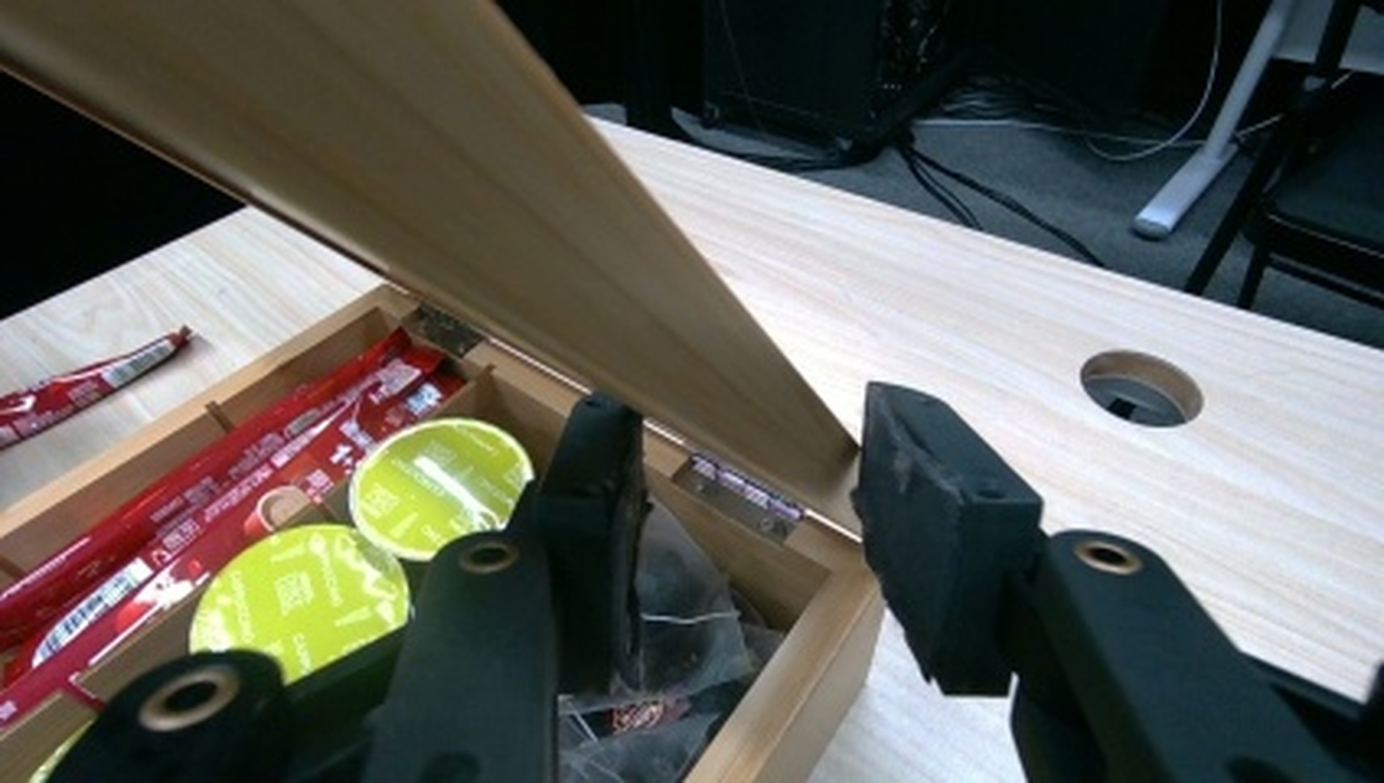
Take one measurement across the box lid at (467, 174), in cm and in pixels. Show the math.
Real size ≈ 1.8 cm
Edges: (407, 286), (533, 54)
Size in the image = √((533 − 407)² + (286 − 54)²) = 264 px
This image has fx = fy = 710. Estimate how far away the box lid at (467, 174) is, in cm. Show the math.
Depth = focal length × real size ÷ size in the image = 710 × 1.8 ÷ 264 = 4.8 cm
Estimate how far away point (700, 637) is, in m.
0.186
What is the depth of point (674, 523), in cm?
19.0
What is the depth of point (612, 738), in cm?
17.4
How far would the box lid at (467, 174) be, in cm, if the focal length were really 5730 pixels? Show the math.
Depth = focal length × real size ÷ size in the image = 5730 × 1.8 ÷ 264 = 39.1 cm
